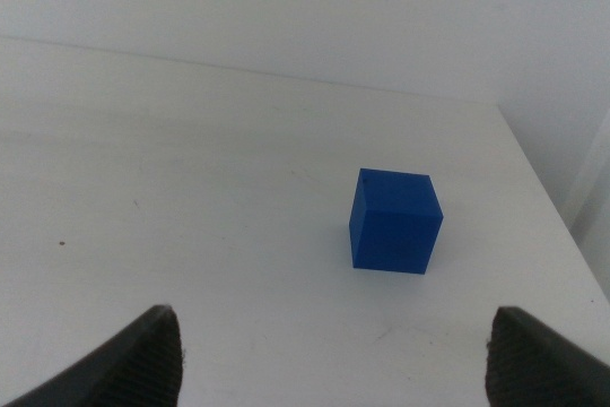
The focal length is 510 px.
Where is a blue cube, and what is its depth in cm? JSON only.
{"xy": [395, 219], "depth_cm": 33.1}
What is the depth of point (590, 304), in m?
0.360
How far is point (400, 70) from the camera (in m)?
0.617
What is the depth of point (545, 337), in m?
0.099
